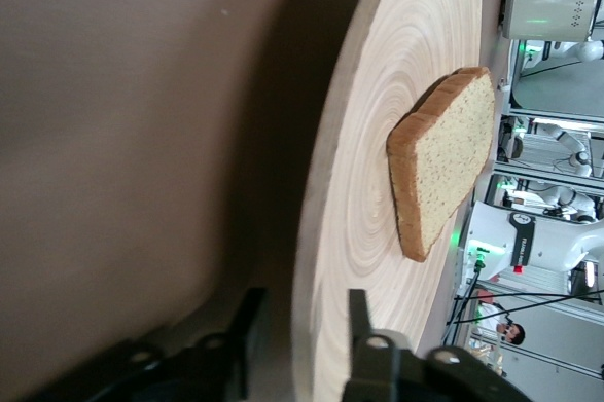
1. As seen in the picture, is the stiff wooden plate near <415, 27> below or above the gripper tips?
above
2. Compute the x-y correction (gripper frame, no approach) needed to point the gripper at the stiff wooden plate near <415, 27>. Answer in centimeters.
6 centimeters to the right, then 13 centimeters up
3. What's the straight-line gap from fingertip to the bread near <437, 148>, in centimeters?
16 centimeters
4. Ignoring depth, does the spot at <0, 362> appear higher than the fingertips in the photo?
no
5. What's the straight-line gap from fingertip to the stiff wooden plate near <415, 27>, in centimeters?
17 centimeters
